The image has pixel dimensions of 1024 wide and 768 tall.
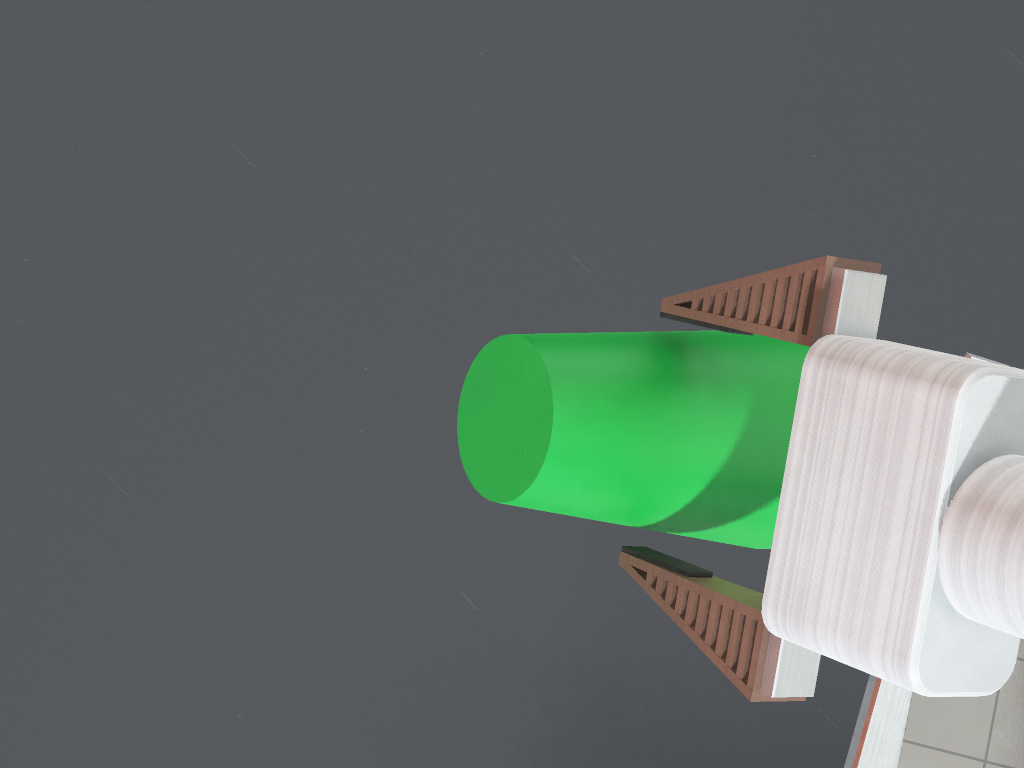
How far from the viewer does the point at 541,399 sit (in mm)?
599

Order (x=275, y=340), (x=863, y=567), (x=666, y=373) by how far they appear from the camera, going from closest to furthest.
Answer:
(x=863, y=567) → (x=666, y=373) → (x=275, y=340)

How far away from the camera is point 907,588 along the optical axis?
1.701 ft

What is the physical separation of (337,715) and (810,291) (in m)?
1.080

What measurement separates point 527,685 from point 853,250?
45.3cm

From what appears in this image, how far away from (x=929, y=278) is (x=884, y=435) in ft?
3.935

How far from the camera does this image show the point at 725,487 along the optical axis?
2.060ft

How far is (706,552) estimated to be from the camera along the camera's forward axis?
1631mm

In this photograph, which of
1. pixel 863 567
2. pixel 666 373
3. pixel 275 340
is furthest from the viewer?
pixel 275 340

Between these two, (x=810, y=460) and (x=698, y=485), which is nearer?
(x=810, y=460)

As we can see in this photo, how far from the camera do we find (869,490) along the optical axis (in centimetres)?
53.2

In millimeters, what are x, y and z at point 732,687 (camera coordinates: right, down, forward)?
(173, 238, 1602)

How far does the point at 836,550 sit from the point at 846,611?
0.054 feet

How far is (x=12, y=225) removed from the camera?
1.697 m

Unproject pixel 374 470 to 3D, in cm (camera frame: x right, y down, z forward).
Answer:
(-11.0, 6.9, 164.5)

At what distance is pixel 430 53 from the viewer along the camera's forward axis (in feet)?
5.727

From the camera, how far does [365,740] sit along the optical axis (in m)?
1.586

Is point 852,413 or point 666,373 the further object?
point 666,373

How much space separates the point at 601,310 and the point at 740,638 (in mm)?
1107

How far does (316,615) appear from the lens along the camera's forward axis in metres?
1.612

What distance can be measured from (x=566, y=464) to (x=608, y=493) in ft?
0.068

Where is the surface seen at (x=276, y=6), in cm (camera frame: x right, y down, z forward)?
(-20.2, -32.4, 175.5)

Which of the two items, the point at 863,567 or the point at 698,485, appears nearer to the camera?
the point at 863,567
